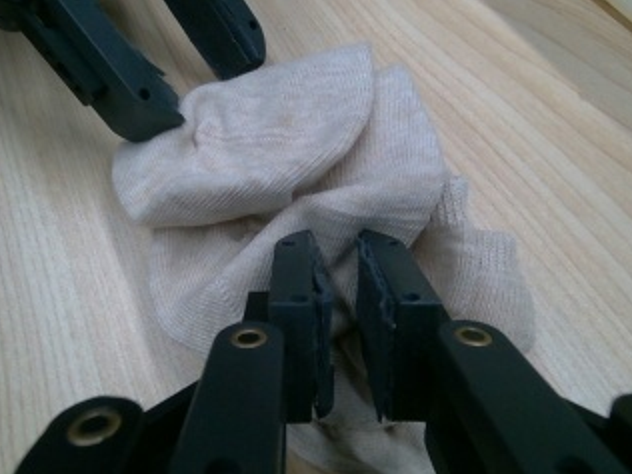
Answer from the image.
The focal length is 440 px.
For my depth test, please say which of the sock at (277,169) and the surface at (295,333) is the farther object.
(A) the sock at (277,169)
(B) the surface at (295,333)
(A)
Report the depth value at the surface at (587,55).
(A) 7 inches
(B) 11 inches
(A)
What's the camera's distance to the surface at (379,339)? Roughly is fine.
3 inches
